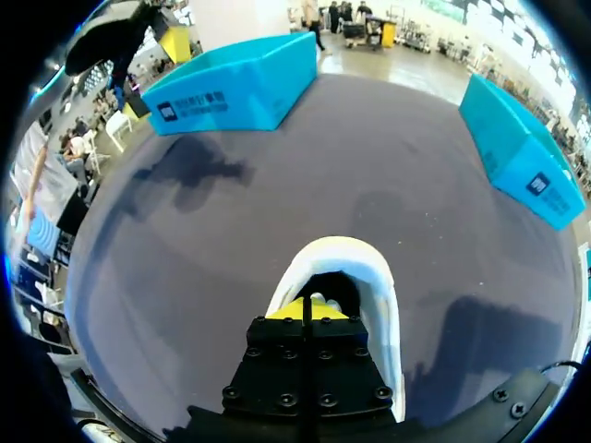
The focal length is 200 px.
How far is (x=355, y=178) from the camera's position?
0.249m

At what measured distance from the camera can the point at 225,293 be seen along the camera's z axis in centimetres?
19.4

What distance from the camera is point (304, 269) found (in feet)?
0.374

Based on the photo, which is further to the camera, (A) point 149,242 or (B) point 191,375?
(A) point 149,242

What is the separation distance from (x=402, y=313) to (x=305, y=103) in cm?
39.9

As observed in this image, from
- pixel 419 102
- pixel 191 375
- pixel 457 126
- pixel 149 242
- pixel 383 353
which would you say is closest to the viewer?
pixel 383 353

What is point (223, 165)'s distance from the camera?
0.279 m

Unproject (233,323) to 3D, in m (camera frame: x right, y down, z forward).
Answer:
(-0.081, 0.104, 0.179)

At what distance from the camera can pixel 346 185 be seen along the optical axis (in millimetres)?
244

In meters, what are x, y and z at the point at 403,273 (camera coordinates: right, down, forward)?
(0.103, 0.051, 0.191)

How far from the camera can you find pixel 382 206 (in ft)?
0.748

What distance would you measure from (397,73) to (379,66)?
2.76 inches

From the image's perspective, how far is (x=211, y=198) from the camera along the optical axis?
25.2 centimetres

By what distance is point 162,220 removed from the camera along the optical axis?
0.245 m

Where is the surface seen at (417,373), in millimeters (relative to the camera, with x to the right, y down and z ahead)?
(117, 157, 139)

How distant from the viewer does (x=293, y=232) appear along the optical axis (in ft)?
0.725

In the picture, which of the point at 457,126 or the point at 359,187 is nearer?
the point at 359,187

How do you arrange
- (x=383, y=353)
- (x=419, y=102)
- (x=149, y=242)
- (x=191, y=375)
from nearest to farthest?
1. (x=383, y=353)
2. (x=191, y=375)
3. (x=149, y=242)
4. (x=419, y=102)

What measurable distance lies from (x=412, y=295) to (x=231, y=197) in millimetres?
256

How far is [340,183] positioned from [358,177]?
28 millimetres

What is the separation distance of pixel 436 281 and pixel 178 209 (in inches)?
14.31

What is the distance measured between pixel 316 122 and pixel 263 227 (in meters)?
0.215
